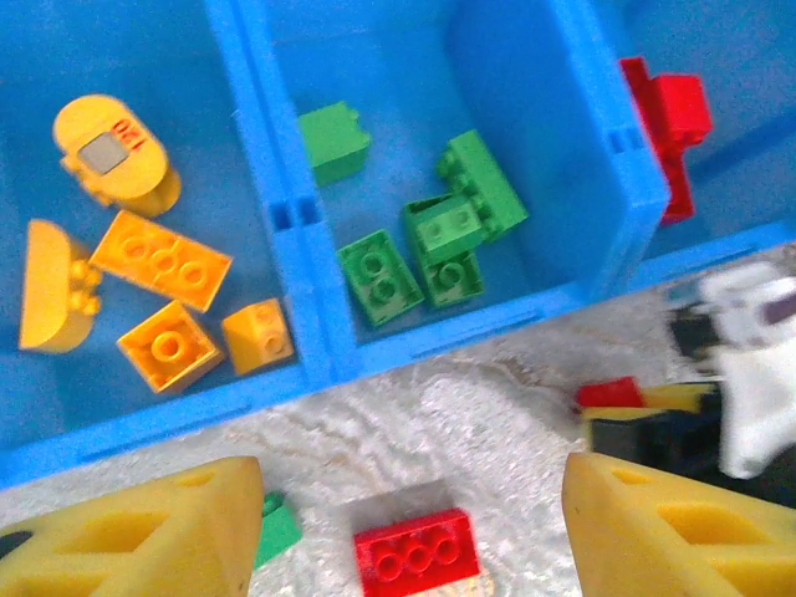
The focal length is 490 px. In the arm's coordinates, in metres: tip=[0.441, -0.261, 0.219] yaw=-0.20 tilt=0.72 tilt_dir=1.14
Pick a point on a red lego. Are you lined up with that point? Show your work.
Red lego: at (421, 554)
Going straight down, the gripper lands at: (341, 442)
Error right in the image ≈ 0.042 m
Error up in the image ≈ -0.057 m
Image right, in the arm's axes = (cos(yaw), sin(yaw)) = (cos(-0.20), sin(-0.20)) = (0.980, -0.199)
Image up, in the arm's axes = (-sin(yaw), cos(yaw)) = (0.199, 0.980)
Move = error right × image right + error up × image up = 0.042 × (0.980, -0.199) + (-0.057) × (0.199, 0.980) = (0.030, -0.064) m
New position = tip + move = (0.441, -0.261) + (0.030, -0.064) = (0.471, -0.325) m
Distance to move = √(0.030² + (-0.064)²) = 0.071 m
Lined up (within 0.02 m)? 0.071 ≥ 0.02, so no
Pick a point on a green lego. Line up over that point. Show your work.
Green lego: at (336, 139)
Going straight down, the gripper lands at: (341, 442)
Error right in the image ≈ -0.013 m
Error up in the image ≈ 0.168 m
Image right, in the arm's axes = (cos(yaw), sin(yaw)) = (cos(-0.20), sin(-0.20)) = (0.980, -0.199)
Image up, in the arm's axes = (-sin(yaw), cos(yaw)) = (0.199, 0.980)
Move = error right × image right + error up × image up = -0.013 × (0.980, -0.199) + 0.168 × (0.199, 0.980) = (0.021, 0.167) m
New position = tip + move = (0.441, -0.261) + (0.021, 0.167) = (0.462, -0.094) m
Distance to move = √(0.021² + 0.167²) = 0.168 m
Lined up before moving (within 0.02 m)? 0.168 ≥ 0.02, so no
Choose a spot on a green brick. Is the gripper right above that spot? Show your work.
Green brick: at (468, 167)
Going straight down, the gripper lands at: (341, 442)
Error right in the image ≈ 0.066 m
Error up in the image ≈ 0.158 m
Image right, in the arm's axes = (cos(yaw), sin(yaw)) = (cos(-0.20), sin(-0.20)) = (0.980, -0.199)
Image up, in the arm's axes = (-sin(yaw), cos(yaw)) = (0.199, 0.980)
Move = error right × image right + error up × image up = 0.066 × (0.980, -0.199) + 0.158 × (0.199, 0.980) = (0.096, 0.142) m
New position = tip + move = (0.441, -0.261) + (0.096, 0.142) = (0.537, -0.119) m
Distance to move = √(0.096² + 0.142²) = 0.171 m
Lined up (within 0.02 m)? 0.171 ≥ 0.02, so no
